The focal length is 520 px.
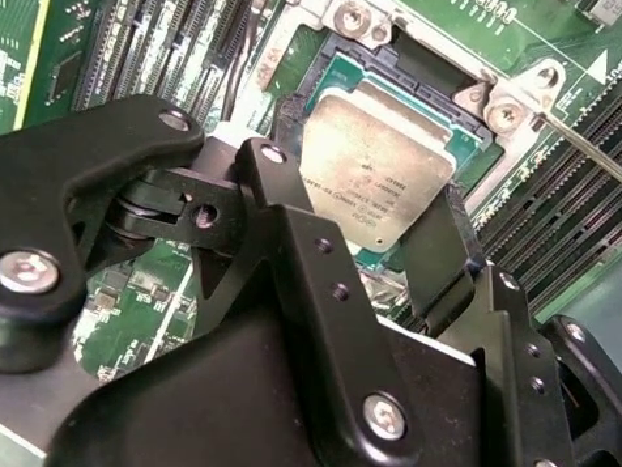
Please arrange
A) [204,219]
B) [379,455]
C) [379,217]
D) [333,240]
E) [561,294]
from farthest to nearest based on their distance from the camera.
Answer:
[561,294] → [379,217] → [204,219] → [333,240] → [379,455]

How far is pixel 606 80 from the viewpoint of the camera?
0.13m

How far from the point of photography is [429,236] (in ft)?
0.47

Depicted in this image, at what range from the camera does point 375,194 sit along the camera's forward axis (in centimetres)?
14.4

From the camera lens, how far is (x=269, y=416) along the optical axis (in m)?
0.07

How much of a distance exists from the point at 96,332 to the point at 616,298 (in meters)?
0.18

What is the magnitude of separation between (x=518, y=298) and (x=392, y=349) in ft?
0.14

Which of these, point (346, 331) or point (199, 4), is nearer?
point (346, 331)

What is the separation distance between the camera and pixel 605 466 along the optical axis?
0.315ft

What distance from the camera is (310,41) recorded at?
0.429 feet

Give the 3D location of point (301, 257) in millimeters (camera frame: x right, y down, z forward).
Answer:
(-2, 4, 84)

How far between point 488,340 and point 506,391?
0.056 ft

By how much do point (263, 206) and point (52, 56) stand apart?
0.191 ft

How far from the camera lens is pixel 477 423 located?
0.08 meters

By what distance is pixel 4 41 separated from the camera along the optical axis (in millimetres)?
138

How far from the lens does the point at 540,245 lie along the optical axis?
0.529 feet

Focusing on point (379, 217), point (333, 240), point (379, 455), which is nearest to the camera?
point (379, 455)

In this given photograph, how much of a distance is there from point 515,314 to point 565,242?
0.06 m

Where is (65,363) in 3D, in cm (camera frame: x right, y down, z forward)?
(-3.2, 1.7, 6.9)

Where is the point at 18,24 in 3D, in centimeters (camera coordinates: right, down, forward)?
(-7.4, -5.3, 13.5)

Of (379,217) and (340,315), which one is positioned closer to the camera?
(340,315)

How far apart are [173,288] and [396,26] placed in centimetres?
11.3
